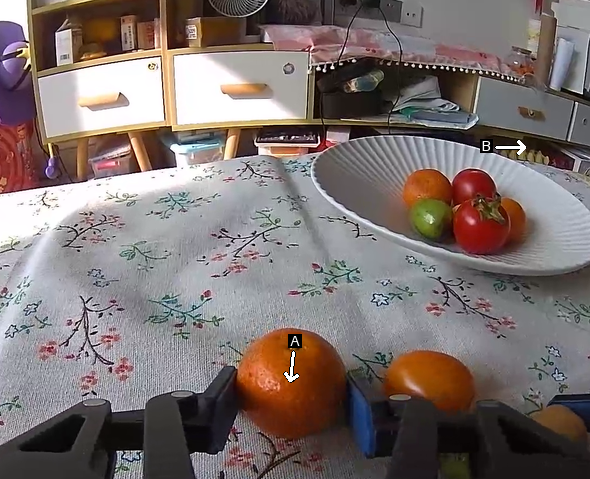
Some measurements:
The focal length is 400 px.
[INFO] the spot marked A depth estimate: 0.12 metres
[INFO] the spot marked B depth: 1.31 metres
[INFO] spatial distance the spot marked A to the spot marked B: 1.53 metres
